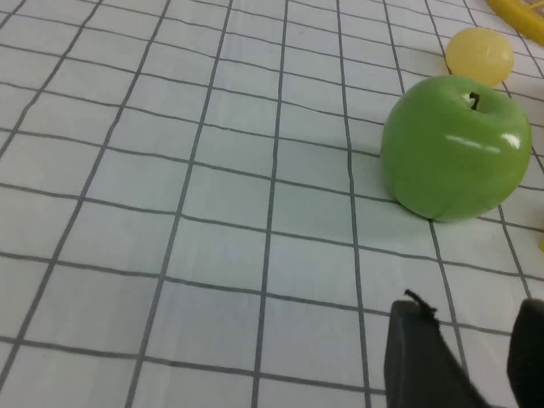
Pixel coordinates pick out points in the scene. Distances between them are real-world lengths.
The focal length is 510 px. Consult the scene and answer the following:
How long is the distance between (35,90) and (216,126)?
4.48 inches

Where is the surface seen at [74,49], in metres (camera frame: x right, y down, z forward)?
(-0.139, -0.109, 0.364)

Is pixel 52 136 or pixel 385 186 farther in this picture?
pixel 385 186

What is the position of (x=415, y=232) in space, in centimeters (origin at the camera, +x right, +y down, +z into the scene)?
(8.5, 1.7, 30.4)

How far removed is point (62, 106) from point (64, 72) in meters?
0.038

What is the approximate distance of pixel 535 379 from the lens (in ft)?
0.336

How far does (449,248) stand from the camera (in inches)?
11.86

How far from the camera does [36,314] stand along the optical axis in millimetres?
219

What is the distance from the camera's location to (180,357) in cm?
21.9

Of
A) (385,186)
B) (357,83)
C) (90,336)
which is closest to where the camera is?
(90,336)

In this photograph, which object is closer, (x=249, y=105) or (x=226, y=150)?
(x=226, y=150)

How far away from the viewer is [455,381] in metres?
0.086

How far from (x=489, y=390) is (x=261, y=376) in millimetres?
109

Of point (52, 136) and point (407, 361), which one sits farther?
point (52, 136)

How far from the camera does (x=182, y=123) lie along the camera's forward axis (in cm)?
33.0

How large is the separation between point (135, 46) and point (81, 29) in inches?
1.64

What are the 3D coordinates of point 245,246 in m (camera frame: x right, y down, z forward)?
(-0.014, 0.023, 0.269)

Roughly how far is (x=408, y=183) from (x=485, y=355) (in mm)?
99

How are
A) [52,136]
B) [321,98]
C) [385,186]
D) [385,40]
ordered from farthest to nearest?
1. [385,40]
2. [321,98]
3. [385,186]
4. [52,136]

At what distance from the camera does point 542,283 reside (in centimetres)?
29.8

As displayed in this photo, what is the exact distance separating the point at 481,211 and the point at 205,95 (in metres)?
0.195

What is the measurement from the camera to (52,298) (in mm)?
226

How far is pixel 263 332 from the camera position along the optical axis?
0.236 m
